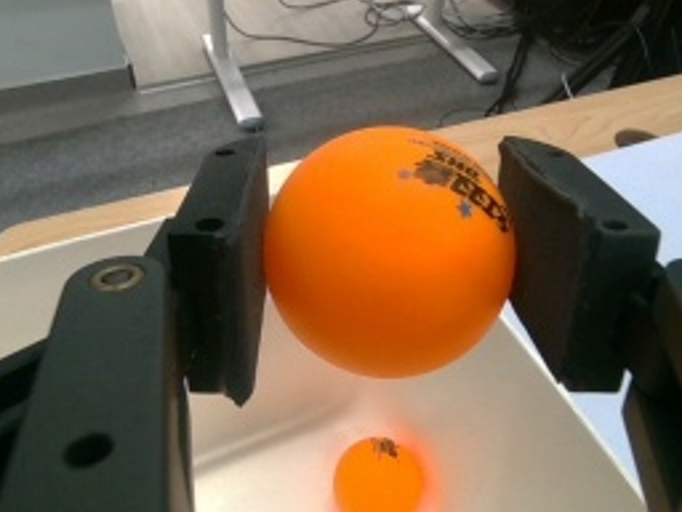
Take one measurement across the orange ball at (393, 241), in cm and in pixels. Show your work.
Actual span: about 4.6 cm
Edges: (333, 363), (445, 139)
Apparent span = sqrt((445 - 333)^2 + (363 - 139)^2) = 250 px
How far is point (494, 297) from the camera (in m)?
0.099
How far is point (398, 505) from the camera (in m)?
0.249
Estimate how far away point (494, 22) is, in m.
2.199
